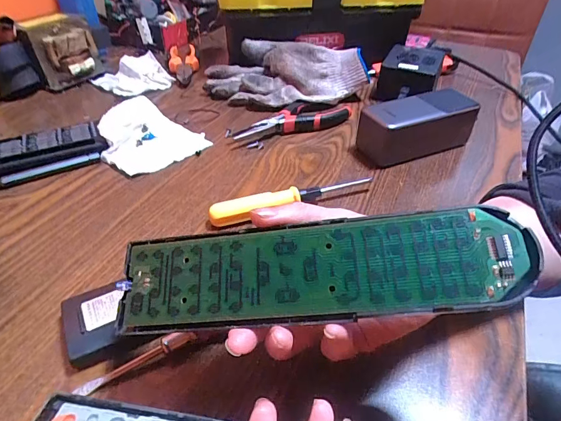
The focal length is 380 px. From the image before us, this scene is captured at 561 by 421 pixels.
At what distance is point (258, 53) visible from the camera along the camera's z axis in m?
0.553

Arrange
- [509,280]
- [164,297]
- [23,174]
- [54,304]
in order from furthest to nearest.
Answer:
[23,174], [54,304], [164,297], [509,280]

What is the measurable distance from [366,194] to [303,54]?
24.9 centimetres

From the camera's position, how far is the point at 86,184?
14.96 inches

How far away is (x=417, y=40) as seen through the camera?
729mm

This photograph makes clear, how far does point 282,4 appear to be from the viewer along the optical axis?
52.6 cm

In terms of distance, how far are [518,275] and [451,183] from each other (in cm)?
25.7

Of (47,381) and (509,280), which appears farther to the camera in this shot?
(47,381)

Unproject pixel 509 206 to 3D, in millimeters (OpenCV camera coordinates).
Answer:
(167, -3, 278)

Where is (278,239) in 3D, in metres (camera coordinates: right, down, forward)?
(-0.001, 0.015, 0.191)

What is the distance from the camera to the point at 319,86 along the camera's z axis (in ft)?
1.674

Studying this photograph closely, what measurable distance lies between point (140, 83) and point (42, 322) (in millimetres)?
386

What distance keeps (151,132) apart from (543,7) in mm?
1213

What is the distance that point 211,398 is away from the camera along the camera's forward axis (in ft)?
0.743

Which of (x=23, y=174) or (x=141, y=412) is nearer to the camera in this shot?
(x=141, y=412)

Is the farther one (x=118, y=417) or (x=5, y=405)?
(x=5, y=405)

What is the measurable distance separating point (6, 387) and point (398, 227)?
0.244 meters

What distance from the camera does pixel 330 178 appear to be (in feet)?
1.325

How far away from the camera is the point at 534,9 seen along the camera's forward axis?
107.5 cm

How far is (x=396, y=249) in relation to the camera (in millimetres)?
177

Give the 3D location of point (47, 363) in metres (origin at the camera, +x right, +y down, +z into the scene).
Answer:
(-0.146, 0.096, 0.240)

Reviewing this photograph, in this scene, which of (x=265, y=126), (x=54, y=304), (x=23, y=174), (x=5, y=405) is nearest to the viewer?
(x=5, y=405)

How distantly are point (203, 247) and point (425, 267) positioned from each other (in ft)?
0.356
